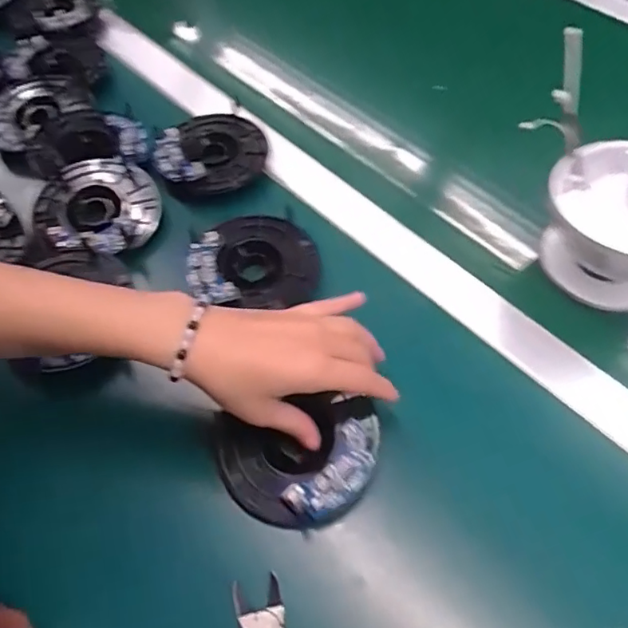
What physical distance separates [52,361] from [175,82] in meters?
0.405

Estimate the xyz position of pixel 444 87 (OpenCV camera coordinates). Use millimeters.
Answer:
(275, -477, 1191)

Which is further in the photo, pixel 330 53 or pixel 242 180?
pixel 330 53

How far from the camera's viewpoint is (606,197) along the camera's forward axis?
40.1 cm

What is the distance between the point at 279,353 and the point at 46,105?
1.280ft

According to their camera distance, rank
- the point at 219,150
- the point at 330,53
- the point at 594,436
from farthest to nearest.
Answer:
the point at 330,53 > the point at 219,150 > the point at 594,436

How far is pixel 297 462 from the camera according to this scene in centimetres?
36.1

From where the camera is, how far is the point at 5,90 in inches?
21.59

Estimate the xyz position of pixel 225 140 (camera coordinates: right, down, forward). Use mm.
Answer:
(-81, -158, 515)

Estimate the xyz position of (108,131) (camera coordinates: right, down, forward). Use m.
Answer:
(-0.190, -0.169, 0.523)

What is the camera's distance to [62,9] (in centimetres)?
62.7

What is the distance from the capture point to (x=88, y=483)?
0.379 meters

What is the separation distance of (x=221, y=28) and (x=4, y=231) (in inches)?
22.68

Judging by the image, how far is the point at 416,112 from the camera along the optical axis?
121.1 centimetres

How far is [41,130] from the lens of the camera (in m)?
0.533

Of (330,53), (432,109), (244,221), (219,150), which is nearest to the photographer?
(244,221)

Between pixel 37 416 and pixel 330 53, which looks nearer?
pixel 37 416

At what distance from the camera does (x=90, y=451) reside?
0.388 m

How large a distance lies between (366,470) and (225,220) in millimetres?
239

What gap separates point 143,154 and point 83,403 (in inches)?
9.18

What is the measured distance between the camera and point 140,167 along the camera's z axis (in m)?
0.502

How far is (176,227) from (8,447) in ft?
0.667
